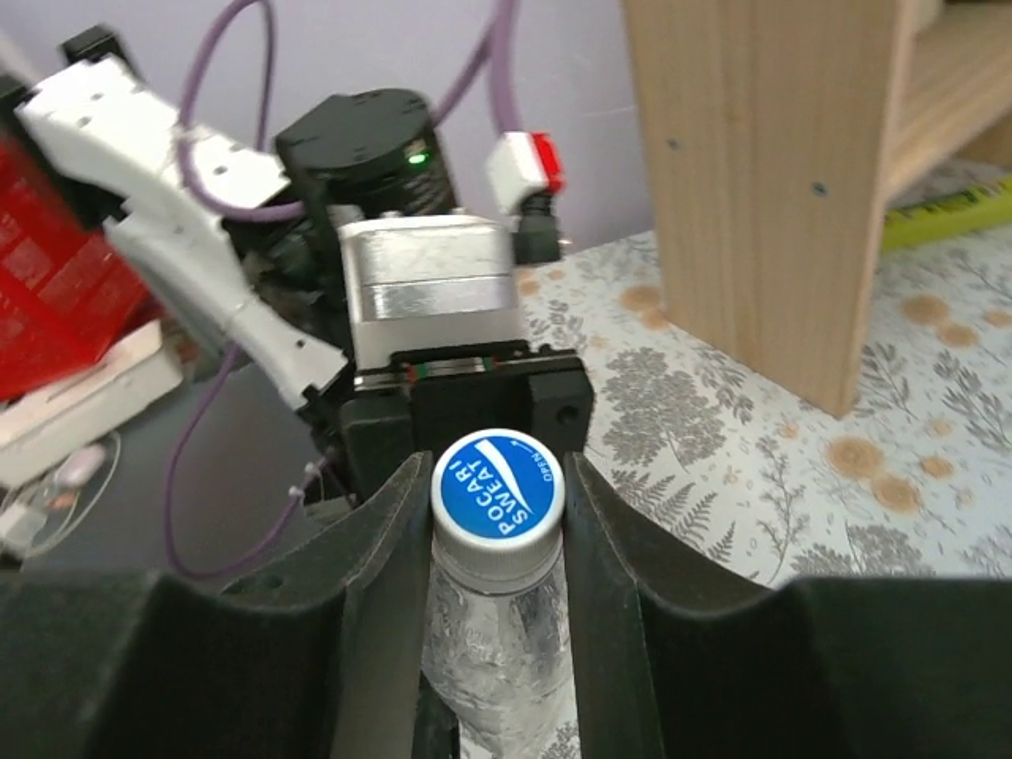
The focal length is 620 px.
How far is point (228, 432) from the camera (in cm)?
73.4
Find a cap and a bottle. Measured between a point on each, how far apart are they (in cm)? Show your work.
Cap: pixel (497, 481), depth ≈ 11.9 cm
Bottle: pixel (508, 576), depth ≈ 11.5 cm
Offset in the image plane ≈ 1.7 cm
Depth offset = 11.9 - 11.5 = 0.4 cm
Distance = sqrt(offset in the image plane^2 + depth offset^2) = sqrt(1.7^2 + 0.4^2) = 1.7 cm
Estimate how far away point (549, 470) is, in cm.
12.1
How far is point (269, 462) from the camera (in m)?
0.679
